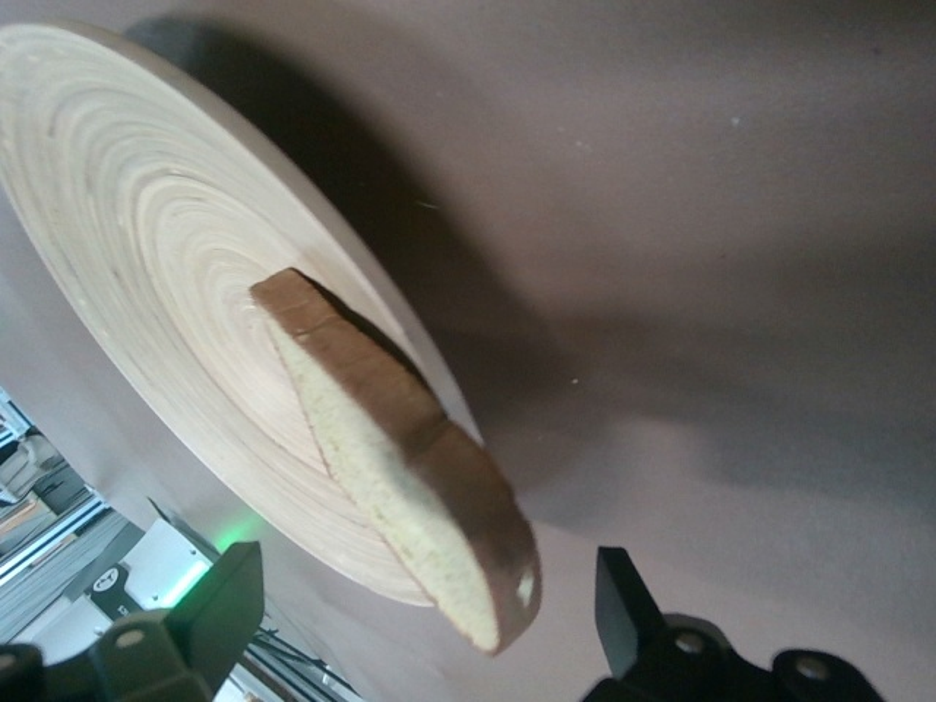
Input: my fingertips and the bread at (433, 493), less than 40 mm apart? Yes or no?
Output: Yes.
